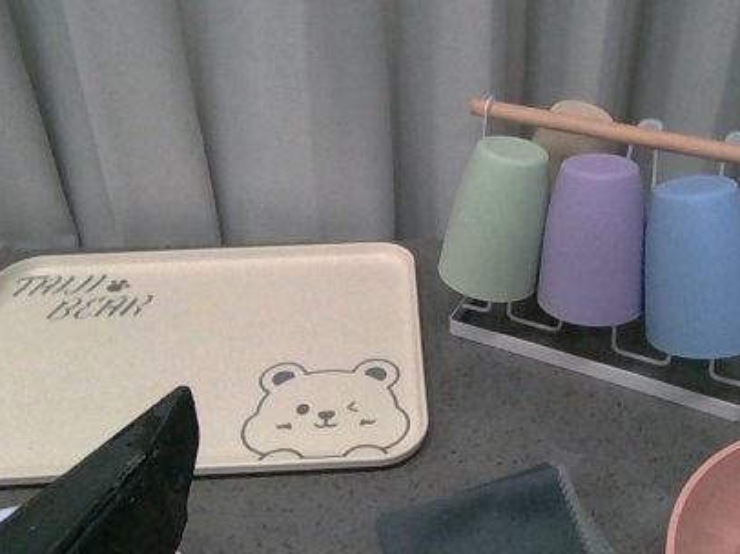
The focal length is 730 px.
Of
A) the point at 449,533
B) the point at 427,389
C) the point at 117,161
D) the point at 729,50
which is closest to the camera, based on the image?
the point at 449,533

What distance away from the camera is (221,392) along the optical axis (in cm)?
55.9

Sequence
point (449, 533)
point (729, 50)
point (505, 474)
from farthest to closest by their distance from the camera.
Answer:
point (729, 50)
point (505, 474)
point (449, 533)

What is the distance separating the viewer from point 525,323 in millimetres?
597

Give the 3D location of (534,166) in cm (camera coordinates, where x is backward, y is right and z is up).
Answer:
(-50.4, 11.7, 7.8)

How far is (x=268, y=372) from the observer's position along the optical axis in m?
0.575

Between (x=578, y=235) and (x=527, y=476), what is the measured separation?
0.532 feet

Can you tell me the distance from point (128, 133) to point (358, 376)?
1.041 feet

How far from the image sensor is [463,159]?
696 millimetres

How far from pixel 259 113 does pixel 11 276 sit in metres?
0.280

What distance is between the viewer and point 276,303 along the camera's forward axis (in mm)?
656

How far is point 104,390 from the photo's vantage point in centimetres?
57.0

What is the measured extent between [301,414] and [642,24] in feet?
1.550

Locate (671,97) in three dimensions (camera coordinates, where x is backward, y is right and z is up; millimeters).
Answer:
(-674, 291, 174)

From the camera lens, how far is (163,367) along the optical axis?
591 mm

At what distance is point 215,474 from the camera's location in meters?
0.494

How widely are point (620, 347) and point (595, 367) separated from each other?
31 millimetres

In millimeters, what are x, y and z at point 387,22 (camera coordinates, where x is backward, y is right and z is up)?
(-635, 16, 226)

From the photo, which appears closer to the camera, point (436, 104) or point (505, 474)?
point (505, 474)

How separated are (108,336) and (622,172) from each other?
1.424 feet

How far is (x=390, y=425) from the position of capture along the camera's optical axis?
518 mm

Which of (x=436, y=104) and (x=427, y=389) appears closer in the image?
(x=427, y=389)

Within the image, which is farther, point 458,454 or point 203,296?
point 203,296
